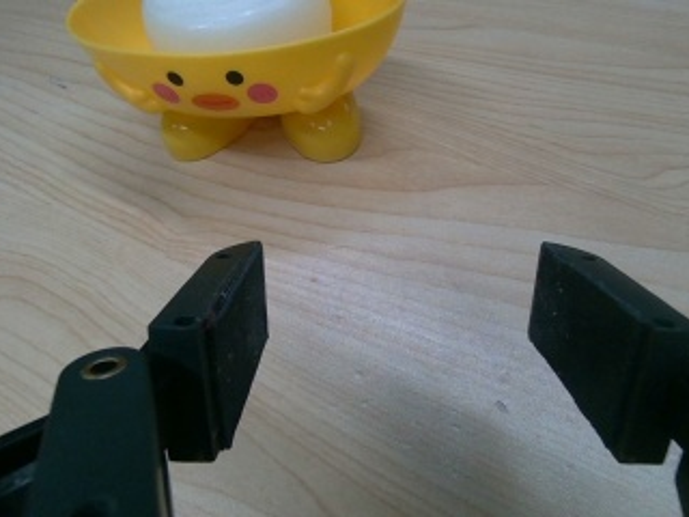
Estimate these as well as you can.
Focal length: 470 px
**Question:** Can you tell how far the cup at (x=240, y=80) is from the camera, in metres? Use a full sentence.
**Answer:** Looking through the camera, the cup at (x=240, y=80) is about 0.154 metres away.

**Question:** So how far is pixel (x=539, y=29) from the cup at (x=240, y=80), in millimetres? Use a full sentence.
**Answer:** The actual distance between pixel (x=539, y=29) and the cup at (x=240, y=80) is close to 162 millimetres.

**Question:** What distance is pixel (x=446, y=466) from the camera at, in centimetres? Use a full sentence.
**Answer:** The distance between the lens and pixel (x=446, y=466) is 12.3 centimetres.

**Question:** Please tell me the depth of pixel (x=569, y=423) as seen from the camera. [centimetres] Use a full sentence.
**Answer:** In camera coordinates, pixel (x=569, y=423) has a depth of 12.5 centimetres.

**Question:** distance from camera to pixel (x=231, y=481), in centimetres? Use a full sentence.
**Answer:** The camera sees pixel (x=231, y=481) at a depth of 12.9 centimetres.

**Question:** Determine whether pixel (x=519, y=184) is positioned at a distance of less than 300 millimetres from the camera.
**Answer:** Yes.

